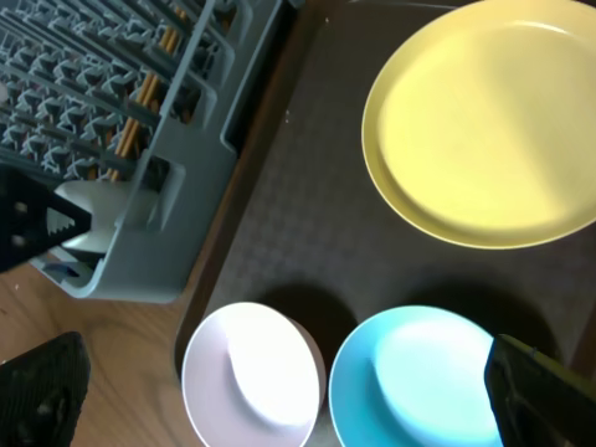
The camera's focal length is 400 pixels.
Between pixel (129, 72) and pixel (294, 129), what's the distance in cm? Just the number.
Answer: 22.9
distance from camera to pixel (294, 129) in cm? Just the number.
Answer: 37.2
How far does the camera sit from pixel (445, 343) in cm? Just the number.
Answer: 29.1
